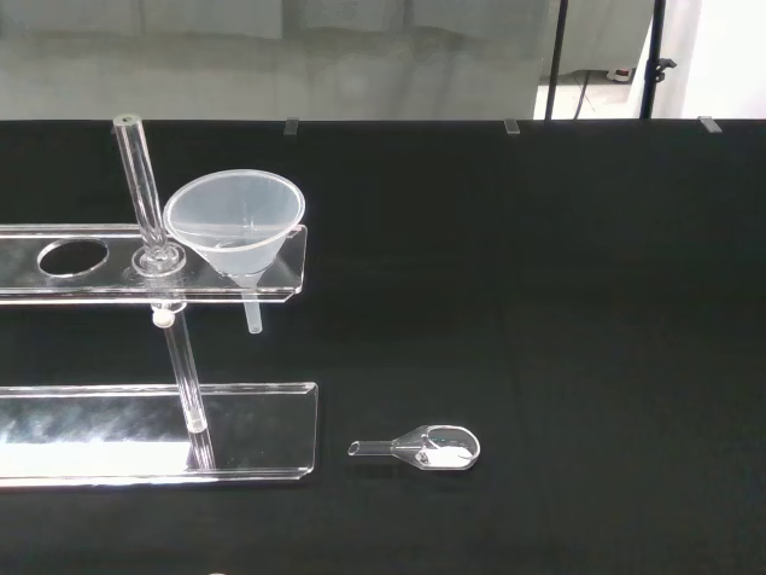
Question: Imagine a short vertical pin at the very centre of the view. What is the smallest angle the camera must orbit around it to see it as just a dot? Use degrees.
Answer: 50

